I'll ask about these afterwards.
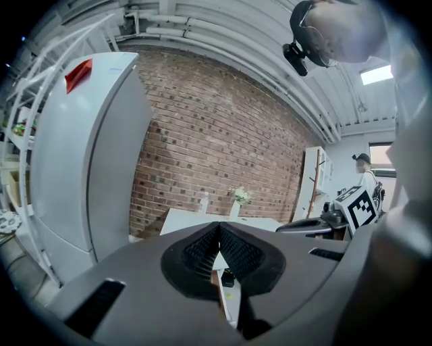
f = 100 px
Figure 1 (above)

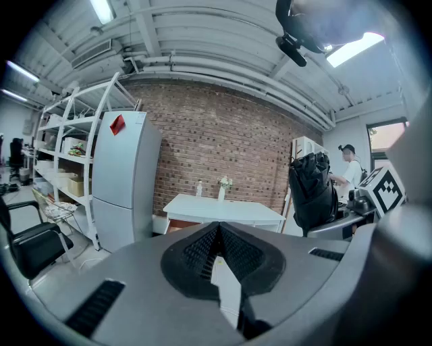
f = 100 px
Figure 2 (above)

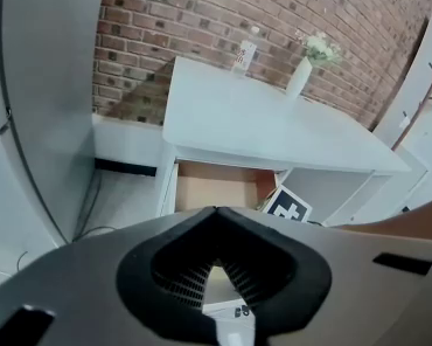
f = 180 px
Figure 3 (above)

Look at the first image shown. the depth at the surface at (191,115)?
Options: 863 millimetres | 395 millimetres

863 millimetres

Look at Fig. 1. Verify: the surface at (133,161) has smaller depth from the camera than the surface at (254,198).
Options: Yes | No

Yes

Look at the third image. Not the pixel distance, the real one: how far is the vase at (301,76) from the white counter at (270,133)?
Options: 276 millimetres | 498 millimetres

498 millimetres

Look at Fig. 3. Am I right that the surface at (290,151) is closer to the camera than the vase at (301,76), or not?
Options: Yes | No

Yes

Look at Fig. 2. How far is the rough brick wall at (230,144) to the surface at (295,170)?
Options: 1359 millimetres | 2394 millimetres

1359 millimetres

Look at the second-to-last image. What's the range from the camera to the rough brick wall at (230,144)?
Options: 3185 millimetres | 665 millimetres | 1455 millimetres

1455 millimetres

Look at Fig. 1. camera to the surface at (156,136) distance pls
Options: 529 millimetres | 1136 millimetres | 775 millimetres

775 millimetres

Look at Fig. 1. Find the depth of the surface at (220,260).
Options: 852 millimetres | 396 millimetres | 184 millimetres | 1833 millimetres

396 millimetres

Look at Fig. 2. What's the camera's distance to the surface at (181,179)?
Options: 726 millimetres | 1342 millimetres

1342 millimetres

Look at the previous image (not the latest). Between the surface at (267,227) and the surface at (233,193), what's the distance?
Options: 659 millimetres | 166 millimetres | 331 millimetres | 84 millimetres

659 millimetres

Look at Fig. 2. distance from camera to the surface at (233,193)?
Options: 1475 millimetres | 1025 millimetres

1475 millimetres

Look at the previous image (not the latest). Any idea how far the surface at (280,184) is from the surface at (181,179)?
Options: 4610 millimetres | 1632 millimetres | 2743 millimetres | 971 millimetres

1632 millimetres

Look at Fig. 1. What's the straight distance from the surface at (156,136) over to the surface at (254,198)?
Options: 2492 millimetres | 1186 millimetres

1186 millimetres

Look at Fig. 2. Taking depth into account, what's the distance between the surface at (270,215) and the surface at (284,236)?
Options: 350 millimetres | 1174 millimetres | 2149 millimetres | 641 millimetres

1174 millimetres

